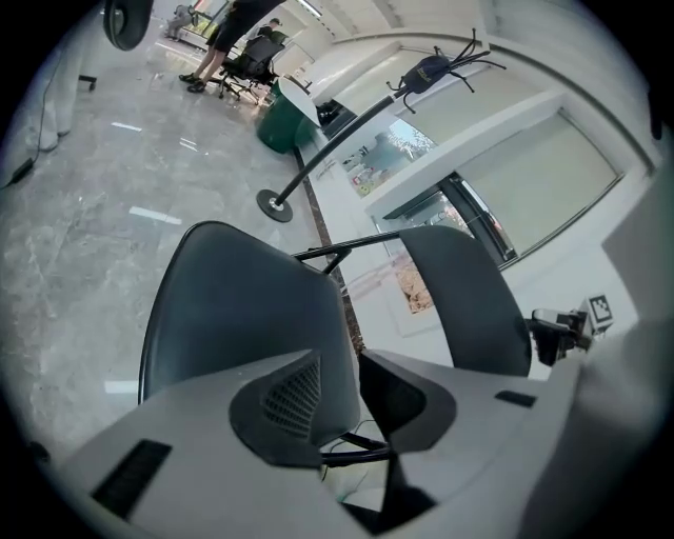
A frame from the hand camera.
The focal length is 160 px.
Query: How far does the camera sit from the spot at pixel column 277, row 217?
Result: Its depth is about 991 millimetres.
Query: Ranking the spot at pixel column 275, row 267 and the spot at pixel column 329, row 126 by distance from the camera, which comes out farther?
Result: The farther one is the spot at pixel column 329, row 126.
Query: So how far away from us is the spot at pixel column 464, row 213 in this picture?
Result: It's about 909 millimetres away.
